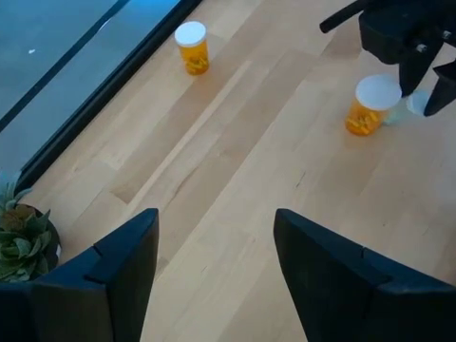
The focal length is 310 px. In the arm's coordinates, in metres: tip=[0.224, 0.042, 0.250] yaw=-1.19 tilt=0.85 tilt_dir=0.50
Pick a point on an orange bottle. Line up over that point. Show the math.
Orange bottle: pixel (190, 33)
Spot straight below the gripper: (229, 304)
Gap right in the image ≈ -0.032 m
Gap up in the image ≈ 0.350 m
Image right, in the arm's axes = (cos(yaw), sin(yaw)) = (cos(-1.19), sin(-1.19)) = (0.372, -0.928)
Image up, in the arm's axes = (-sin(yaw), cos(yaw)) = (0.928, 0.372)
Move = gap right × image right + gap up × image up = -0.032 × (0.372, -0.928) + 0.350 × (0.928, 0.372) = (0.313, 0.160) m
Target = tip + move = (0.224, 0.042) + (0.313, 0.160) = (0.537, 0.202) m
Distance to move = √(0.313² + 0.160²) = 0.352 m
Already lined up (within 0.02 m)? 0.352 ≥ 0.02, so no
